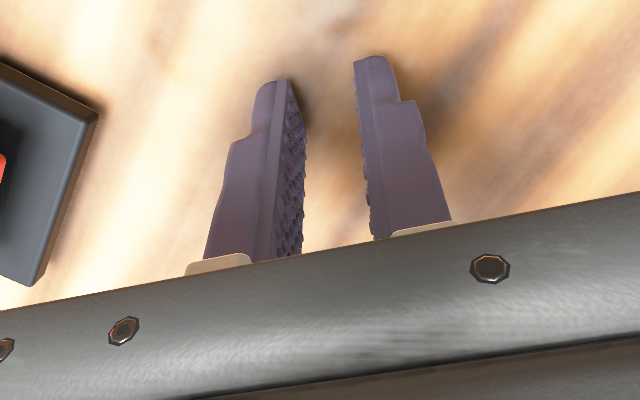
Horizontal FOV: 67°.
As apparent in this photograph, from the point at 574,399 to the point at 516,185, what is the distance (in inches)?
5.00

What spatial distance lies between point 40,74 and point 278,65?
7.7 cm

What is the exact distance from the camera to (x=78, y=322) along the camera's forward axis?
0.072m

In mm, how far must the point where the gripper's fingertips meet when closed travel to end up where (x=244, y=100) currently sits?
27

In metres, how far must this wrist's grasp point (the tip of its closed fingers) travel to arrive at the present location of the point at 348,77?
0.009

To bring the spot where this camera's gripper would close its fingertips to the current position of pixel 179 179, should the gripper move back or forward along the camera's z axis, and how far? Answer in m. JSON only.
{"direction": "forward", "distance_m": 0.019}

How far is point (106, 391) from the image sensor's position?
0.200ft

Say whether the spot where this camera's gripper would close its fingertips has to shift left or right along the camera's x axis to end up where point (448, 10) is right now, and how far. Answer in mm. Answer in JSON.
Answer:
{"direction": "right", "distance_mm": 34}

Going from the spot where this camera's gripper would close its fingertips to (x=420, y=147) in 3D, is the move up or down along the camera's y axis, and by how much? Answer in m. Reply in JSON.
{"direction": "down", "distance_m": 0.021}

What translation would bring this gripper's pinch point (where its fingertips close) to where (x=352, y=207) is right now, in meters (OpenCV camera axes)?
(0.009, 0.035, 0.020)

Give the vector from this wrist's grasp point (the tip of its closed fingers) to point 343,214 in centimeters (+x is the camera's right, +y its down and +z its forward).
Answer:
(0.6, 3.7, 2.2)

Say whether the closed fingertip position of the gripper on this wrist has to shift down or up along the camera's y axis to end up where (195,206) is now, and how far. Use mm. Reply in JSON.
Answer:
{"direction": "down", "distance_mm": 34}

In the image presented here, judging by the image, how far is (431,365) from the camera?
2.13 inches

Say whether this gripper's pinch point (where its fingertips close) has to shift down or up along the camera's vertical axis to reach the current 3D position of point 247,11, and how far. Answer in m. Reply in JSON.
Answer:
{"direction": "up", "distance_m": 0.024}

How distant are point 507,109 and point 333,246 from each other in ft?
0.248

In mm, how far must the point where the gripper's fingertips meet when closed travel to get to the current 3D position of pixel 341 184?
32

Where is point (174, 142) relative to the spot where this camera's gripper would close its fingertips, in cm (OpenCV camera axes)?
(-5.2, 1.2, 1.3)

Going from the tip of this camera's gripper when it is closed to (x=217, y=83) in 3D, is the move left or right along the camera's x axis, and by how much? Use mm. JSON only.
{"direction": "left", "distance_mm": 35}

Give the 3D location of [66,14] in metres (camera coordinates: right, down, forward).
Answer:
(-0.076, -0.056, 0.145)

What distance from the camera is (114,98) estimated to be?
15.6cm
